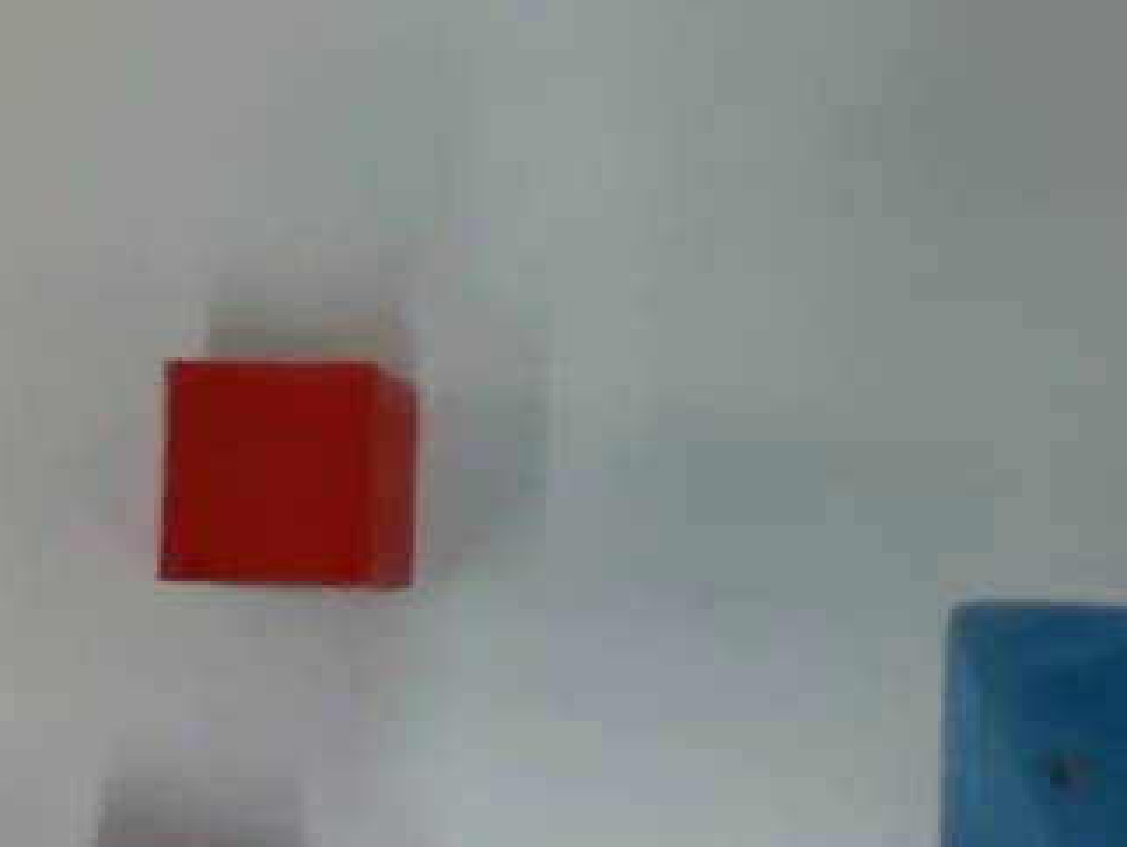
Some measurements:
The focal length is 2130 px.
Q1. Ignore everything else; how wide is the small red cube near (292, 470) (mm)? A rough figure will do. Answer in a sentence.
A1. In reality, the small red cube near (292, 470) is 36 mm wide.

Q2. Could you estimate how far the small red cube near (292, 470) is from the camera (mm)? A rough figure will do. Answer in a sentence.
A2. In this image, the depth of the small red cube near (292, 470) is roughly 294 mm.

